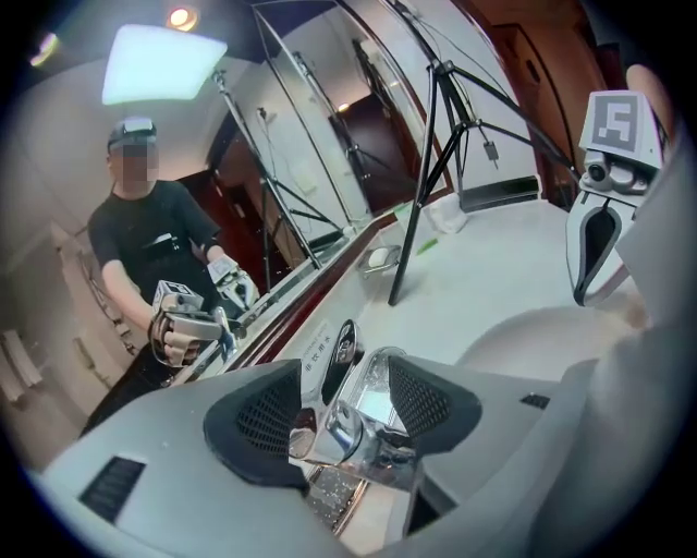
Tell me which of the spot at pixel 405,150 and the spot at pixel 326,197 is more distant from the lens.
The spot at pixel 326,197.

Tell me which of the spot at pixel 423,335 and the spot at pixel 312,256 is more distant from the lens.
The spot at pixel 312,256.

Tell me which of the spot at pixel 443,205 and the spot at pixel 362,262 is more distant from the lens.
The spot at pixel 443,205.

